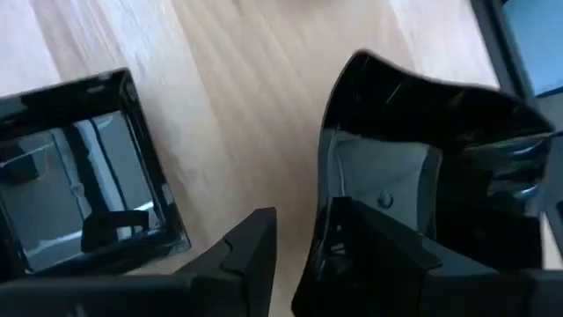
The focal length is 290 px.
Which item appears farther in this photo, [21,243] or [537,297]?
[21,243]

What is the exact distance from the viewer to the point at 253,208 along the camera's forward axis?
108 millimetres

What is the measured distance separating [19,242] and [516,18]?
0.236 metres

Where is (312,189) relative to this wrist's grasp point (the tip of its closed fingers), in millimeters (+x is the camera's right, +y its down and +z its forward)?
(1, -8, 4)

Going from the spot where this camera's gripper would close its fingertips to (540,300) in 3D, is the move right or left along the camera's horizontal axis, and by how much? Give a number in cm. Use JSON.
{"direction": "right", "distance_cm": 2.1}

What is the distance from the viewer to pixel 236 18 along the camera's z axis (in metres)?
0.113

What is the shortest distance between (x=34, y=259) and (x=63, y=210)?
0.017 metres

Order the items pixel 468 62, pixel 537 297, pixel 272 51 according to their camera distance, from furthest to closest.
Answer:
pixel 468 62 > pixel 272 51 > pixel 537 297

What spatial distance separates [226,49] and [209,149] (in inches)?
1.57

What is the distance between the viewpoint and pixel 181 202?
103mm

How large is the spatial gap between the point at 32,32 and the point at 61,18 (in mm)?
10

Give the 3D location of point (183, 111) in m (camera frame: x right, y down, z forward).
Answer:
(-0.037, -0.019, 0.106)

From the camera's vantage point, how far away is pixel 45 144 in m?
0.092

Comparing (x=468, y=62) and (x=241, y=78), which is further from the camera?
(x=468, y=62)

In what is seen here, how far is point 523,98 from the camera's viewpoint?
0.143 metres

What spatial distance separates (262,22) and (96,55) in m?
0.063

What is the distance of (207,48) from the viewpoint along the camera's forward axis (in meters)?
0.110

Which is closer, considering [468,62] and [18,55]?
[18,55]

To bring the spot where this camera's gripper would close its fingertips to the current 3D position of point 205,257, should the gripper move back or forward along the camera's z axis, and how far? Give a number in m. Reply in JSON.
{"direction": "back", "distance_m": 0.045}

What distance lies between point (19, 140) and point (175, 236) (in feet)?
0.191

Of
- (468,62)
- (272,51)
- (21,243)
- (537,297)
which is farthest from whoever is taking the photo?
(468,62)

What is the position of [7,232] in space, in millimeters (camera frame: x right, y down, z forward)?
(-86, 22, 87)

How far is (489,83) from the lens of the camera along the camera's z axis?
0.139 m

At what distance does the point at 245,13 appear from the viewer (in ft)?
0.375

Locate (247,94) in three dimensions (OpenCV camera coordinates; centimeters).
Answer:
(-1.4, -2.6, 11.1)

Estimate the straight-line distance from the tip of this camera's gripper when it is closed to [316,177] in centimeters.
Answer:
1.4

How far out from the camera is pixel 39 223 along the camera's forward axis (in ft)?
0.293
